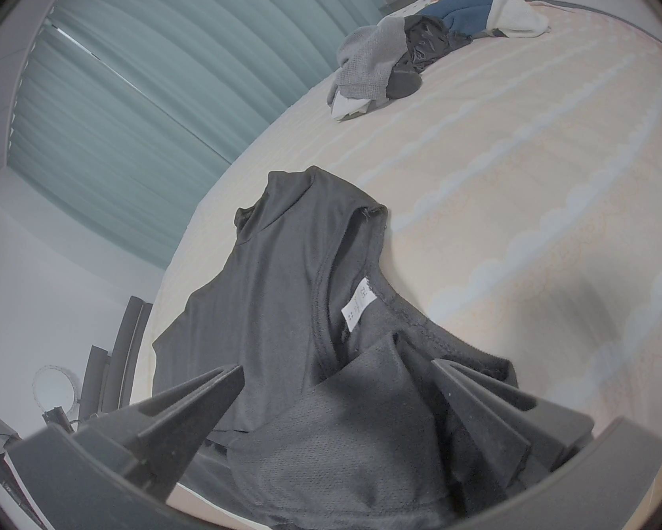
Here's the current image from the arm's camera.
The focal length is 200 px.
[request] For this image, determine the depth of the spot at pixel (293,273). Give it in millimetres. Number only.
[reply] 202
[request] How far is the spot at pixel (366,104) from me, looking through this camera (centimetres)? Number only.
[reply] 27.1
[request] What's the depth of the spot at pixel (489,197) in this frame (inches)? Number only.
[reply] 4.6
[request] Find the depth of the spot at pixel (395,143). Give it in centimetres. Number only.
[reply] 20.9
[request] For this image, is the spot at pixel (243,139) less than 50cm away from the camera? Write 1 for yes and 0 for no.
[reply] 0
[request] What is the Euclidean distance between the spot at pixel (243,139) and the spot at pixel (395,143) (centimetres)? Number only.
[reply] 152.5
